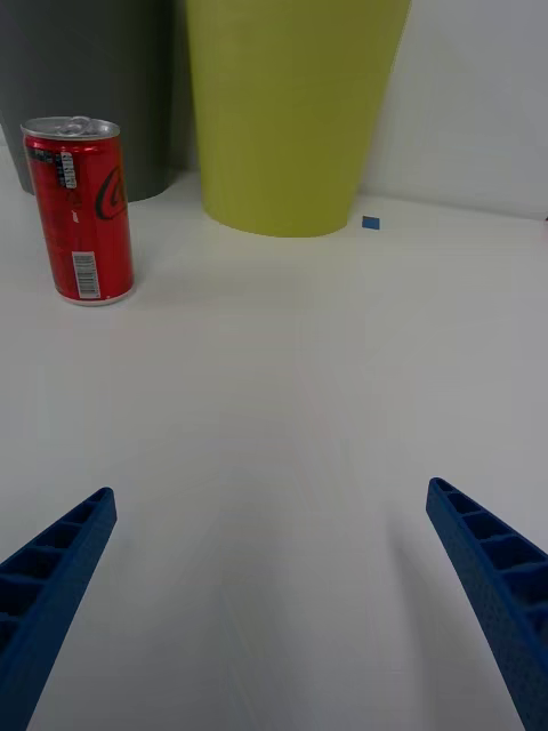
1. Estimate, in the real 3D scene, the distance from the light green bin @ (291, 107) to the white table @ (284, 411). Answer in a sentence.
That's roughly 256 millimeters.
2. Would a ruler show the upright red drink can as wider than 100 millimeters?
no
3. In the real world, how long is the upright red drink can? Tell me briefly.
About 112 millimeters, I think.
4. Give me the depth of the white table. Tell me briefly.
Close to 239 millimeters.
